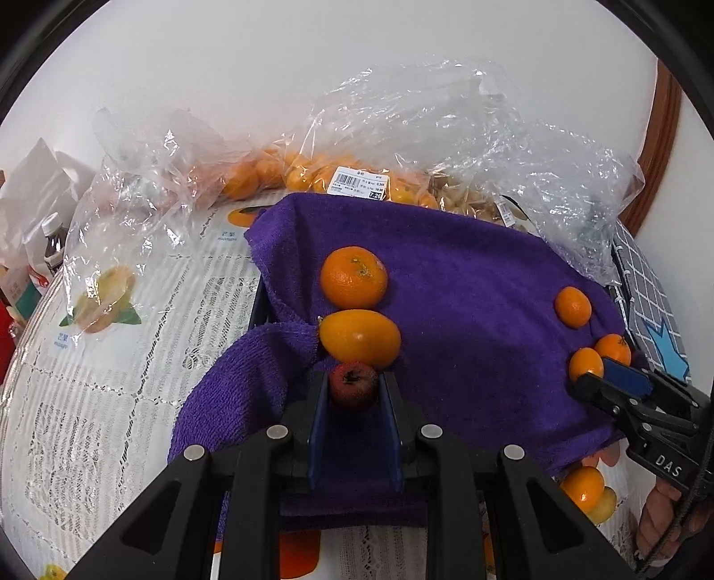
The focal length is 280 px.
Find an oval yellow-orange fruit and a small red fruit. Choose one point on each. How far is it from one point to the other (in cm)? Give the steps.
Oval yellow-orange fruit: pixel (365, 337), depth ≈ 13.2 cm
Small red fruit: pixel (353, 381), depth ≈ 11.4 cm
Difference across the image ≈ 1.8 cm
Depth difference = 13.2 - 11.4 = 1.8 cm
Distance = √(difference across the image² + depth difference²) = √(1.8² + 1.8²) = 2.5 cm
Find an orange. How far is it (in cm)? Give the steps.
Location: (353, 276)
Edges: (320, 277), (387, 277)
Size in the image = 387 - 320 = 67 px
True size ≈ 4.0 cm
Depth = focal length · true size / size in the image = 280 · 4.0 / 67 = 16.7 cm
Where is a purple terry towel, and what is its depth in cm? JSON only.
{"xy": [487, 349], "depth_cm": 17.0}
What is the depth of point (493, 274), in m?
0.231
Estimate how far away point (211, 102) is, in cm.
25.4
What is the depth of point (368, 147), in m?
0.271
